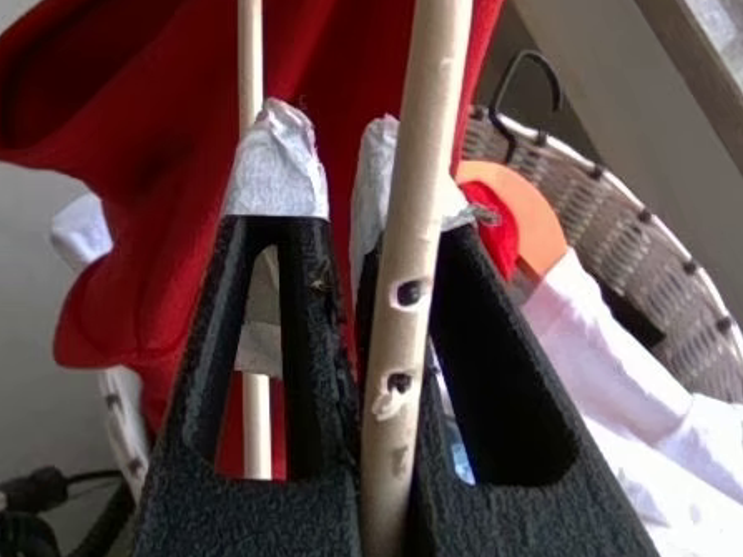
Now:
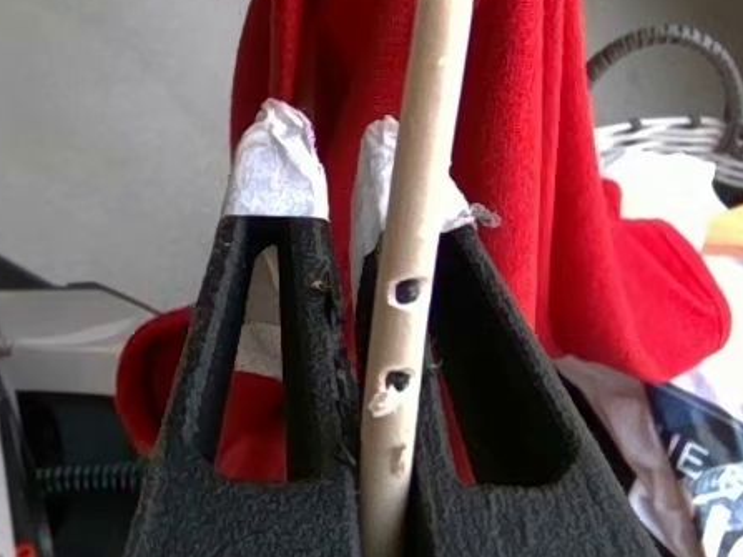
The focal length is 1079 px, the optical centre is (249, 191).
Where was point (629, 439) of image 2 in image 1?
hidden
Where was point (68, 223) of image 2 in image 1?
out of view
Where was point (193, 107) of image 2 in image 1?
out of view
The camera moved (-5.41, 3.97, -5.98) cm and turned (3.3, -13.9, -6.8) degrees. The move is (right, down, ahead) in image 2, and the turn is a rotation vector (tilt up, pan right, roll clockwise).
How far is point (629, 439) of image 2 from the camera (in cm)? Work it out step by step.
Same point in image 1: hidden, so can't triangulate
Depth by eye ≈ 61.1 cm
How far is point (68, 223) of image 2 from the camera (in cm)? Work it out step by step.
Same point in image 1: out of view, so can't triangulate
Depth by eye ≈ 105.8 cm
